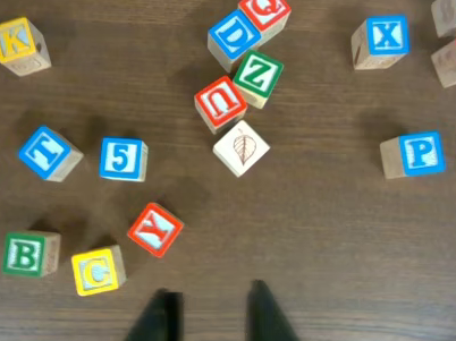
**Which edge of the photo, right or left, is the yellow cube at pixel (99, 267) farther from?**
Right.

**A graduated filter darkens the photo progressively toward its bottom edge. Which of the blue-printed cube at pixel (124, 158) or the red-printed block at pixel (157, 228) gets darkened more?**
The red-printed block.

